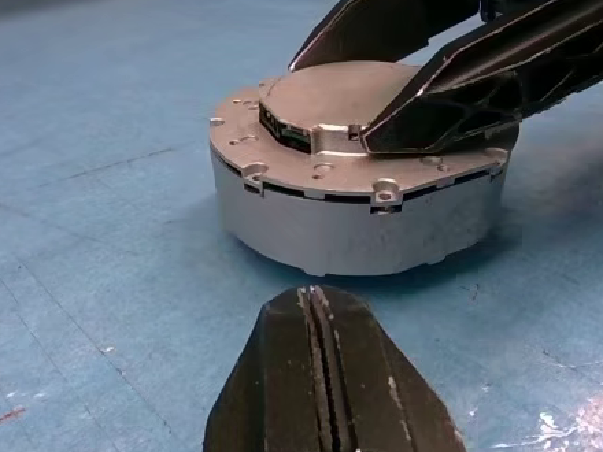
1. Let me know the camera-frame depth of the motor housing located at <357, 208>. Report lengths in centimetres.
14.1 centimeters
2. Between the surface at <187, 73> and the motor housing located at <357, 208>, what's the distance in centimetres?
22.6 centimeters
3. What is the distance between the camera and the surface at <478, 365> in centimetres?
14.2 centimeters
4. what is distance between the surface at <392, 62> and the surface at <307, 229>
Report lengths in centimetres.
8.5 centimeters
